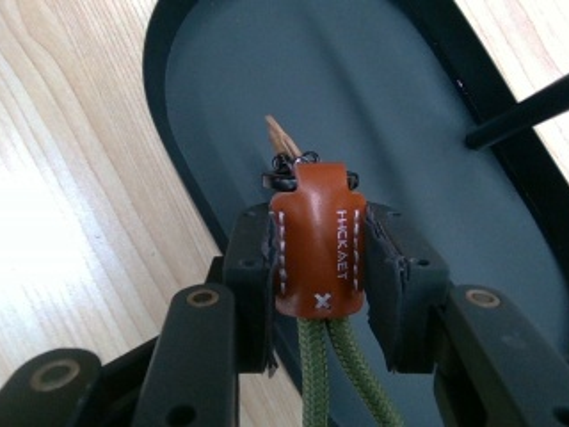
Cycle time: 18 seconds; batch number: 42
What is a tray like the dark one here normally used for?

Holding or carrying small items.

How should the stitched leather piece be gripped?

Gently by its sides, without crushing it.

Checking: how far is pixel <98, 322> from my camera right now? [millimetres]

205 mm

Estimate the depth separation of pixel <136, 40> relative to pixel <285, 212>. [millimetres]

127 mm

From where this photo was taken, how far away is the brown leather key fob located at <319, 241>? [millimetres]

84 mm

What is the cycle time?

18 seconds.

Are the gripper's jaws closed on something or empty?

They are closed on a brown leather piece.

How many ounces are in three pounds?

There are 48 ounces in three pounds.

What's the z-distance of the dark oval tray located at <443, 221> from the camera? [millimetres]

206 mm

